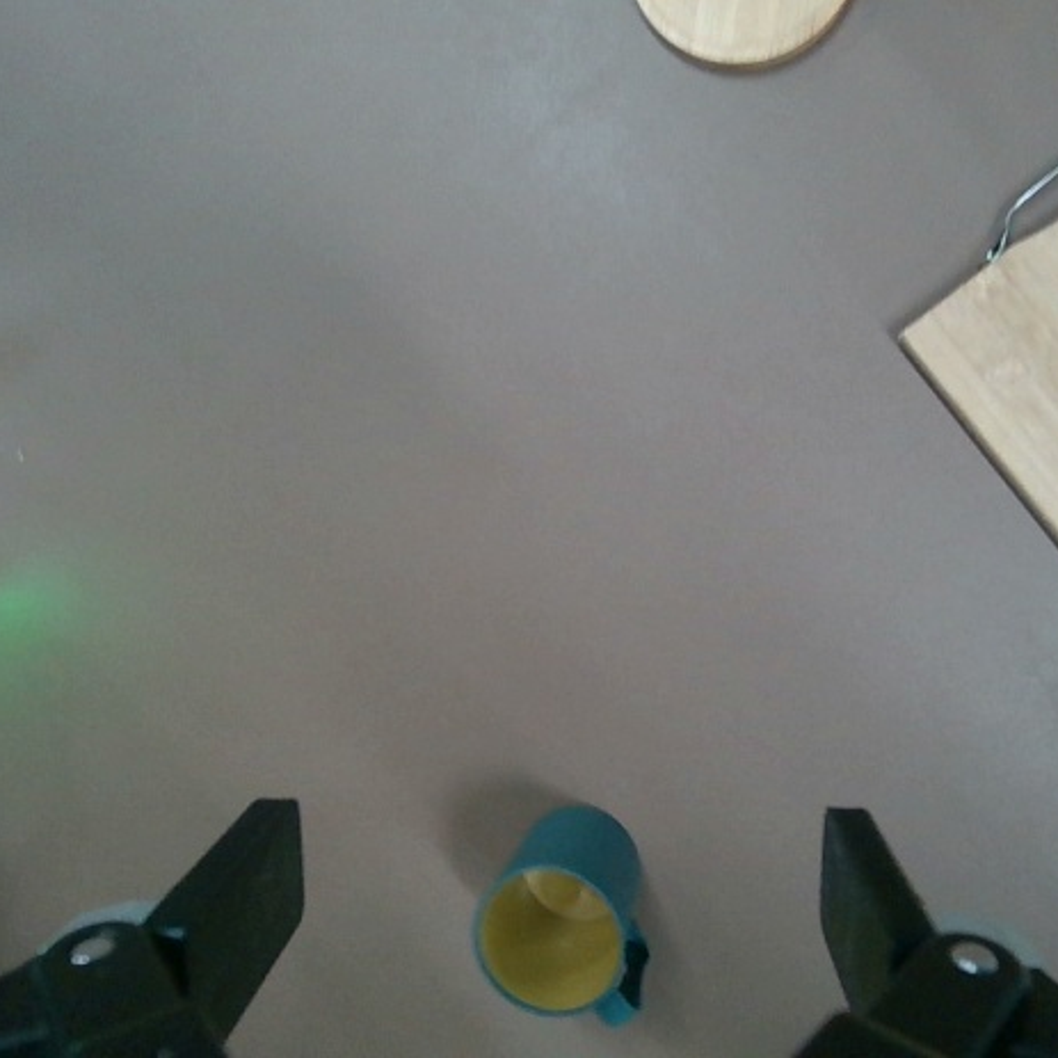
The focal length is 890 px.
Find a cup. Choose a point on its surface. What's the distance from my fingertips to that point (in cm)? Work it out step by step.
Where the fingertips would meet: at (564, 854), depth ≈ 16.4 cm
Cup: at (558, 942), depth ≈ 51.9 cm
Forward = object depth − fingertip depth = 51.9 − 16.4 = 35.5 cm
Right of the fingertips ≈ -2.6 cm
Down from the fingertips ≈ 18.7 cm
Total distance = √(forward² + right² + down²) = √(35.5² + (-2.6)² + 18.7²) = 40.2 cm
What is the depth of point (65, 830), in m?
0.605
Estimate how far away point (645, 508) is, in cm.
54.3
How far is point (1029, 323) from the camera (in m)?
0.496
